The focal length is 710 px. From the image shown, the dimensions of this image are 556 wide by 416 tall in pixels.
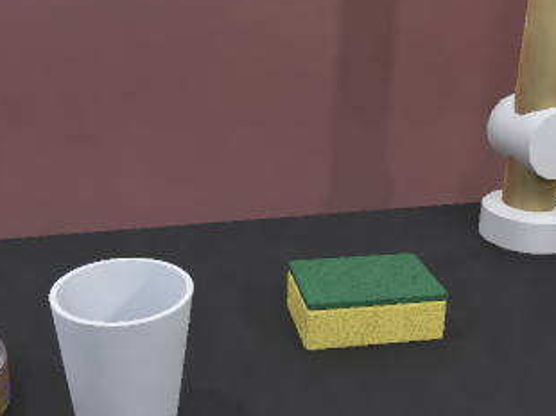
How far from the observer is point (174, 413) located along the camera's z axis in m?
0.377

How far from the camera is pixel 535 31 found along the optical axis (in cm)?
56.1

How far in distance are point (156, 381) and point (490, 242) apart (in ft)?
1.225

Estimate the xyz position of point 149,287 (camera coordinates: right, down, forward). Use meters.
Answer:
(-0.070, 0.043, 0.390)

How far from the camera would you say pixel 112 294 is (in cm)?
39.0

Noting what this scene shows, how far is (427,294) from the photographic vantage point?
466 millimetres

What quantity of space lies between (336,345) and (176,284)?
5.33 inches

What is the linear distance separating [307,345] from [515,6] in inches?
22.21

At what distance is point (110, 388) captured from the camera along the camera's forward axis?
0.343 meters

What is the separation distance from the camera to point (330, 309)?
0.457m

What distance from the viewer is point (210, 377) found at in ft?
1.433

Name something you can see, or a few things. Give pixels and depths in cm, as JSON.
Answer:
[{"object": "sponge", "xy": [364, 302], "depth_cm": 45.9}, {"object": "cup", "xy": [124, 357], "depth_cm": 33.5}]

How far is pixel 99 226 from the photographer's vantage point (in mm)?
800

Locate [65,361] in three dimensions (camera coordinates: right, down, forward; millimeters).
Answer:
(-103, 74, 351)
